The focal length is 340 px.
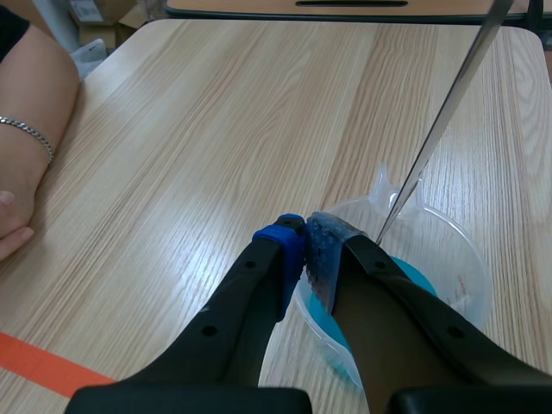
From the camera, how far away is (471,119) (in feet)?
1.133

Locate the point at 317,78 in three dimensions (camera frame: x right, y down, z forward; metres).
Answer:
(0.049, -0.170, 0.422)

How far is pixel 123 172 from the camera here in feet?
1.184

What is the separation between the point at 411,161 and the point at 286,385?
0.226 metres

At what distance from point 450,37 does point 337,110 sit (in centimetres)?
20.9

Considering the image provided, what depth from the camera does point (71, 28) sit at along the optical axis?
1.905 m

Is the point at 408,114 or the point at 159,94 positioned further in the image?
the point at 159,94

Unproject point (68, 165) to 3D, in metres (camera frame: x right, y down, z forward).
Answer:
(-0.238, -0.055, 0.381)

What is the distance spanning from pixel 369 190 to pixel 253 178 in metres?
0.111

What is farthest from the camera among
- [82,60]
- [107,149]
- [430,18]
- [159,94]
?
[82,60]

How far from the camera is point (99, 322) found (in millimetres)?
261

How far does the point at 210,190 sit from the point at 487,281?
0.245 meters

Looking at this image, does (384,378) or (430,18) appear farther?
(430,18)

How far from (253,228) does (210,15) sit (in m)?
0.462

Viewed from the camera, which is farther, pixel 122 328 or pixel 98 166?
pixel 98 166

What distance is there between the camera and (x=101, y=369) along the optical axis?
23.9 centimetres

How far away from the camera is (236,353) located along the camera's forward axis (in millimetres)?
65

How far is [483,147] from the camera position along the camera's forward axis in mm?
321

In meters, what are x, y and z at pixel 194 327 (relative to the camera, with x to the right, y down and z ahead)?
(-0.017, 0.023, 0.068)

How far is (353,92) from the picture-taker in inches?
15.61

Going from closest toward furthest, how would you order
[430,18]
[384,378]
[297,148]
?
[384,378]
[297,148]
[430,18]

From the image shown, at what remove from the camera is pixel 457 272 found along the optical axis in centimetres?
17.9

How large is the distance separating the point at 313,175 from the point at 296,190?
2.4cm
